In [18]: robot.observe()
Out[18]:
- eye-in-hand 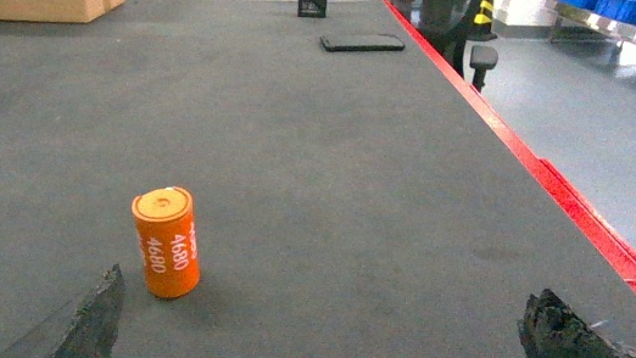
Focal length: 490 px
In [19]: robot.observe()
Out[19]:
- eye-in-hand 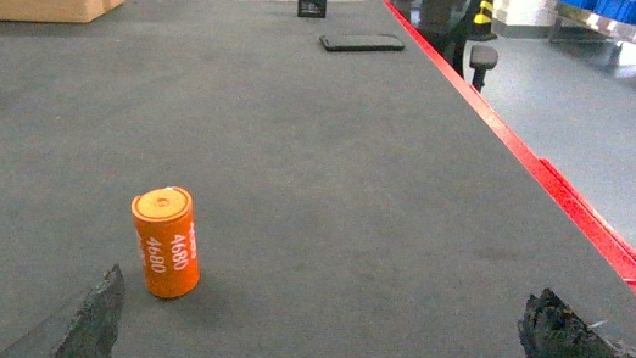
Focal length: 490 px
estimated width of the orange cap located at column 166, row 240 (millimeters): 41
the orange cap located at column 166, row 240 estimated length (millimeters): 88
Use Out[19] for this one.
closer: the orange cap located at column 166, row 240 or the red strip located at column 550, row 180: orange cap
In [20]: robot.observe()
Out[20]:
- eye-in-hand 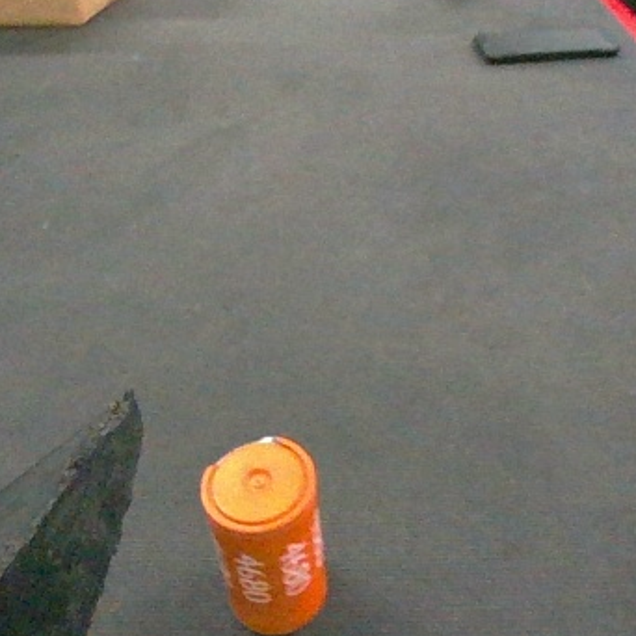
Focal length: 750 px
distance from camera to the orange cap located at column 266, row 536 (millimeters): 279
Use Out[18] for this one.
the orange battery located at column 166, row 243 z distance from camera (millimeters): 363
